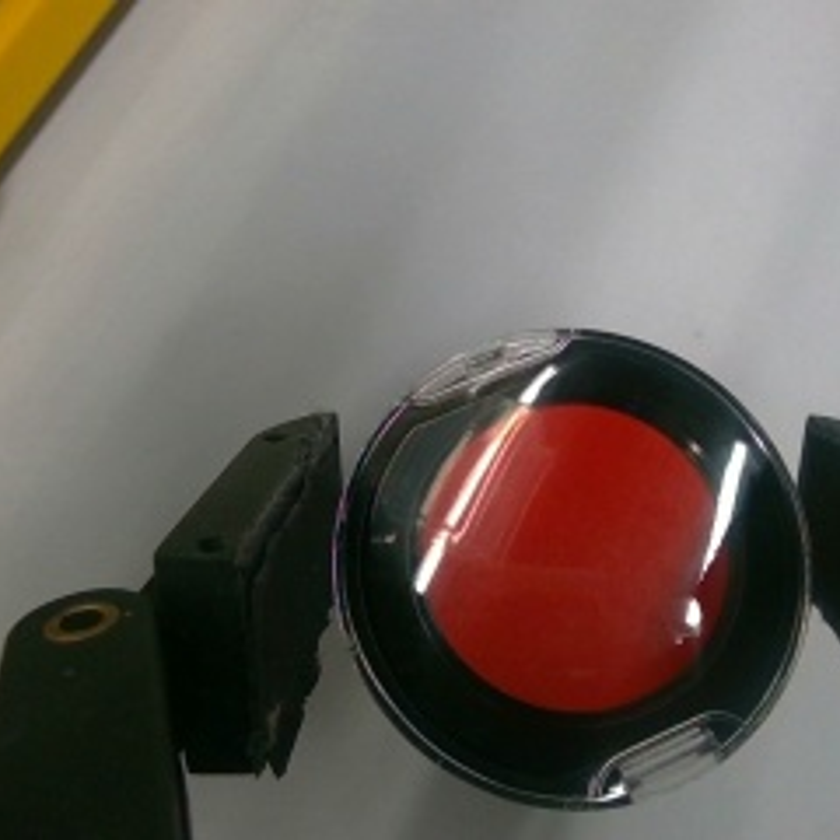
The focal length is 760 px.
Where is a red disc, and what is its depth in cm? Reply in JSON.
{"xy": [568, 565], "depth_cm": 8.4}
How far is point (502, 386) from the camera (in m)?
0.090
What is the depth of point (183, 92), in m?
0.179
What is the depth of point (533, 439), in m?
0.088
